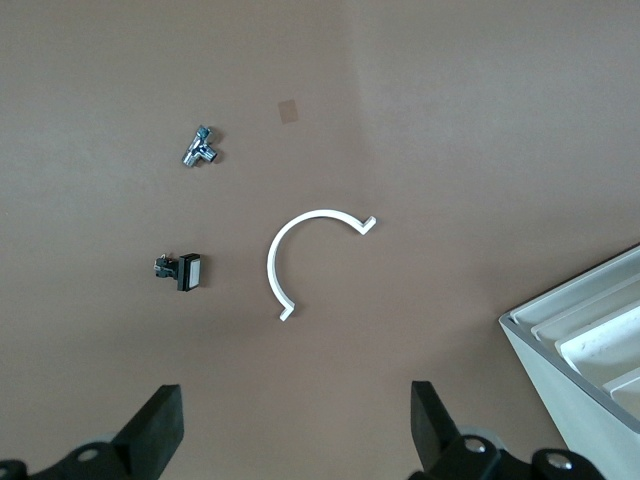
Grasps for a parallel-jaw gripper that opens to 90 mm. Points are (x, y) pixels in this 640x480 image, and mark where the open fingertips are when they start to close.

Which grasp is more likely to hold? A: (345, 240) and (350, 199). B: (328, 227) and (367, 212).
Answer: A

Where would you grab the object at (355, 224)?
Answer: [[343, 231], [346, 205]]

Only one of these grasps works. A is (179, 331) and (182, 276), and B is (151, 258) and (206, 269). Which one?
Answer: B

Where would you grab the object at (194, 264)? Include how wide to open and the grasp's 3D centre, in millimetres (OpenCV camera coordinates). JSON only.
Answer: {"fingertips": [[178, 295], [190, 240]], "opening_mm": 86, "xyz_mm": [-204, 36, 568]}

